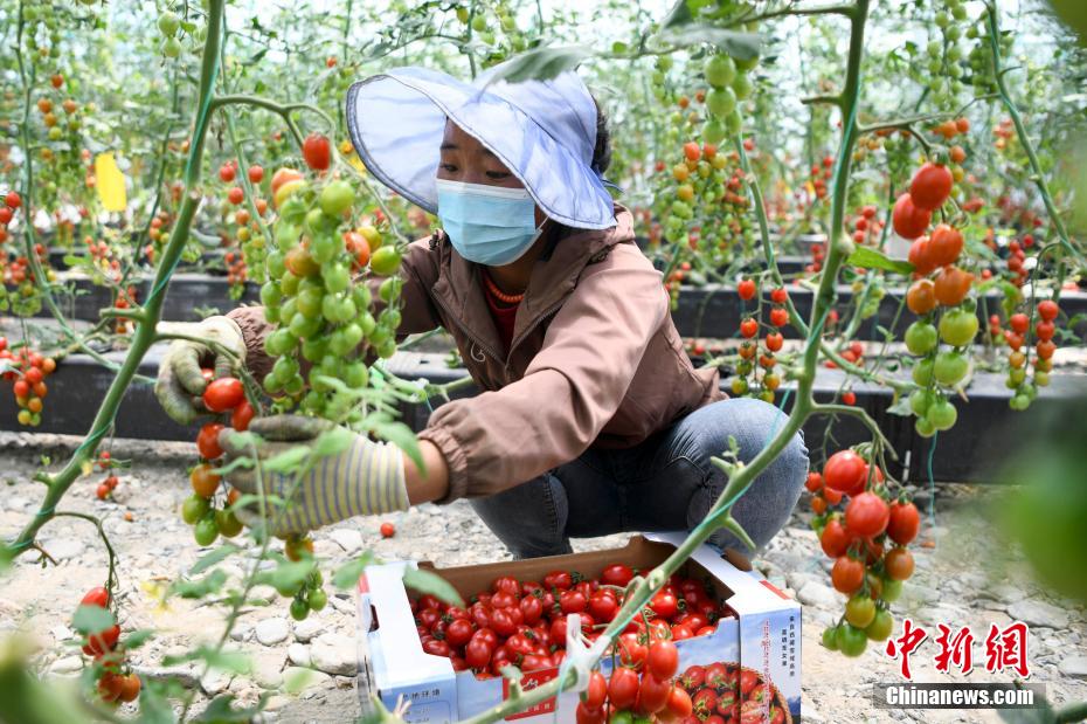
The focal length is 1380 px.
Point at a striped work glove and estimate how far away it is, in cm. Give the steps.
Pixel: (322, 481)
Opposite edges: (226, 462), (406, 488)
Size in pixels = sqrt((406 - 226)**2 + (488 - 462)**2) = 182 px
Actual size ~ 18.9 cm
Distance from the camera = focal length * actual size / size in pixels = 1380 * 18.9 / 182 = 143.3 cm
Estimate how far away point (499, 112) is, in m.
1.705
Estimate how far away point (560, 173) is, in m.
1.737
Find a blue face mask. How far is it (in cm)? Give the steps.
Pixel: (487, 221)
Opposite edges: (438, 200), (534, 241)
Size in pixels = sqrt((534 - 438)**2 + (241 - 200)**2) = 104 px
Actual size ~ 13.9 cm
Distance from the camera = focal length * actual size / size in pixels = 1380 * 13.9 / 104 = 184.4 cm
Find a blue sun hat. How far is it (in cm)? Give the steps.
Pixel: (497, 124)
Opposite edges: (347, 108), (600, 173)
Size in pixels = sqrt((600 - 347)**2 + (173 - 108)**2) = 261 px
Actual size ~ 33.7 cm
Distance from the camera = focal length * actual size / size in pixels = 1380 * 33.7 / 261 = 178.2 cm
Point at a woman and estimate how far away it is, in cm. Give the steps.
Pixel: (521, 335)
Opposite edges: (348, 96), (736, 550)
Size in pixels = sqrt((736 - 348)**2 + (550 - 96)**2) = 597 px
Actual size ~ 79.8 cm
Distance from the camera = focal length * actual size / size in pixels = 1380 * 79.8 / 597 = 184.5 cm
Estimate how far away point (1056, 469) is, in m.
0.808
